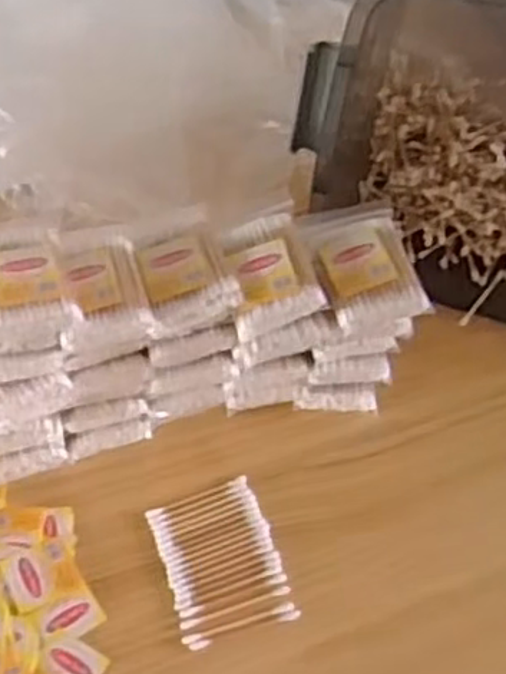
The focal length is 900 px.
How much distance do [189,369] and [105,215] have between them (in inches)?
6.60

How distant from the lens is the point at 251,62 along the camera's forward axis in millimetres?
827

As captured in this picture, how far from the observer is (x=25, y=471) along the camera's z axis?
603 millimetres

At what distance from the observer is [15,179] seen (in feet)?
2.146

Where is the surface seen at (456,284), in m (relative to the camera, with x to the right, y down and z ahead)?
(0.164, -0.042, 0.739)

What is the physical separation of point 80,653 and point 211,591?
8.9 centimetres

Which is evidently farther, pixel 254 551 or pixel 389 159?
pixel 389 159

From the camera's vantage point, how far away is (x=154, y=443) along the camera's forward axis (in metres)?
0.629

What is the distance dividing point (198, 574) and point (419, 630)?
0.148m

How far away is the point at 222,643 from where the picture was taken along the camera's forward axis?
55.3 centimetres

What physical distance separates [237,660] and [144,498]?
0.408 ft

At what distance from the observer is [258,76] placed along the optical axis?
2.740 feet

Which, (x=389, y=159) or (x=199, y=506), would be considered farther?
(x=389, y=159)

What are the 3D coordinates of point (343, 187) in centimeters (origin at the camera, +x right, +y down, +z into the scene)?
(7.6, -12.7, 77.7)

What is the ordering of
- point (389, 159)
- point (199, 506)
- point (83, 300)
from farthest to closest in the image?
point (389, 159) > point (199, 506) > point (83, 300)

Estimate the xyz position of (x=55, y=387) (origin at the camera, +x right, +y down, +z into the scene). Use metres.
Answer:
(-0.125, 0.032, 0.564)

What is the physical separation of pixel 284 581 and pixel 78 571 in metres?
0.133

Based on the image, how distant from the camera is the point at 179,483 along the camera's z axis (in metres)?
0.614

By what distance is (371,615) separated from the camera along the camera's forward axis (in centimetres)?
58.2

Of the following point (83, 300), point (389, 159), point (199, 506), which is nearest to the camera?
point (83, 300)

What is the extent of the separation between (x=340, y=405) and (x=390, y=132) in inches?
10.13

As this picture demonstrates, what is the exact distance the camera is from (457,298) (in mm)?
734
